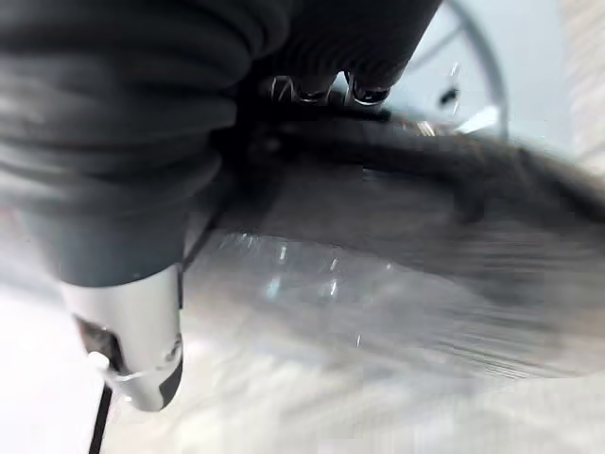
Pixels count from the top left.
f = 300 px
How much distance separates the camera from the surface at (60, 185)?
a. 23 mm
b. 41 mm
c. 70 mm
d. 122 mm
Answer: c. 70 mm
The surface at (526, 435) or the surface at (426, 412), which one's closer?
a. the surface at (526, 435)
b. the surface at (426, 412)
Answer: a. the surface at (526, 435)
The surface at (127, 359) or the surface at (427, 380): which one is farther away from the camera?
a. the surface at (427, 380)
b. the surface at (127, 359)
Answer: a. the surface at (427, 380)
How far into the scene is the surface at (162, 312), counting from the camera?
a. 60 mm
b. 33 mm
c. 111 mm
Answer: c. 111 mm
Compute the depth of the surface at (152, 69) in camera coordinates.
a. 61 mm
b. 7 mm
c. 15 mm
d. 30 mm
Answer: a. 61 mm
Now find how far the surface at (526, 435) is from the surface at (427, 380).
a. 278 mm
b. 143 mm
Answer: b. 143 mm
